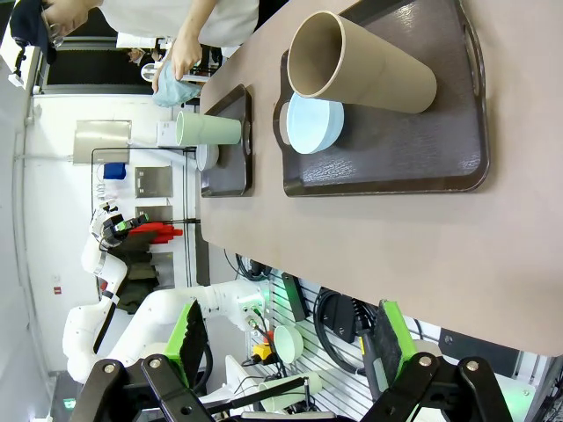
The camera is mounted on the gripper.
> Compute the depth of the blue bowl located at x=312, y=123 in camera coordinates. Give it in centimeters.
~45.5 centimeters
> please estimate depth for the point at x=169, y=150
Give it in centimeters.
~407.0 centimeters
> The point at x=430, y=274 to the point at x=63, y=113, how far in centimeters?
~452.1 centimeters
